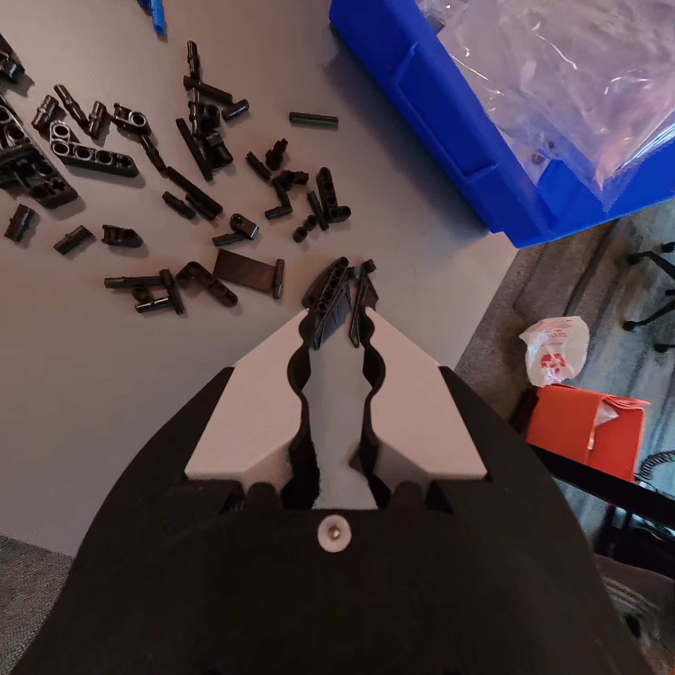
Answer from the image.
distance camera pixel (43,134)
Give it in centimeters. Number only.
13.1
Has the desk at (91,365) got more than 9 centimetres of space between it and the camera?
Yep.
What's the range from the camera to pixel (491,54)? Give it in centimeters. Number only.
15.4
How much depth separates pixel (40,377) from pixel (554,432)? Give it in centimeters. Number only.
105.2
Is pixel (62,494) in excess of 7 centimetres from the lens?
Yep.
what depth is pixel (233,98) at
Give it in centimeters. Number only.
16.1
